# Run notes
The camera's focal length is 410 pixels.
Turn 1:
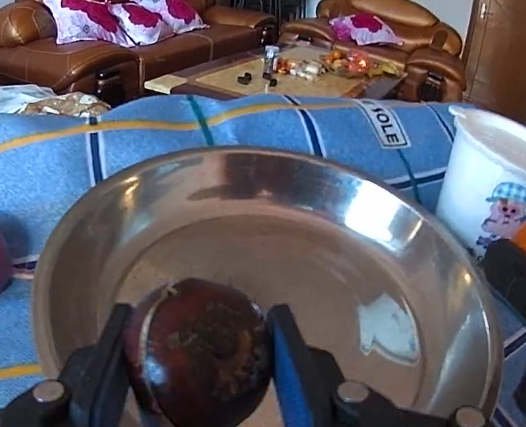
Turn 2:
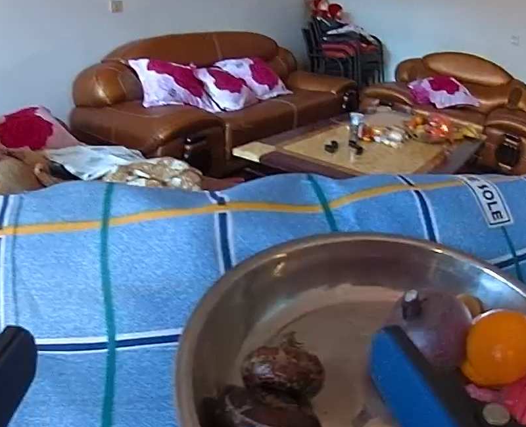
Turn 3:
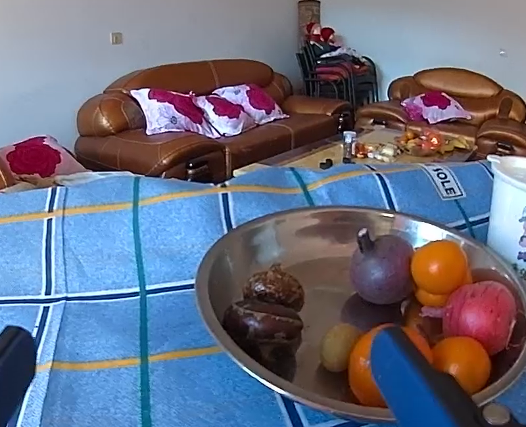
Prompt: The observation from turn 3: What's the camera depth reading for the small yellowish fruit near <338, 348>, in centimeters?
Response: 21.8 cm

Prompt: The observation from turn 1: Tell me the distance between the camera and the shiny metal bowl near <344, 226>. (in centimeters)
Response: 27.0 cm

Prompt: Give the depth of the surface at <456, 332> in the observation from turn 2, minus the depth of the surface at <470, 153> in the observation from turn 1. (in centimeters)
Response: -4.3 cm

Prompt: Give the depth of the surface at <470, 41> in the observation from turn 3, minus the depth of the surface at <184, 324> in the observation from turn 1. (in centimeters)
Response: 330.3 cm

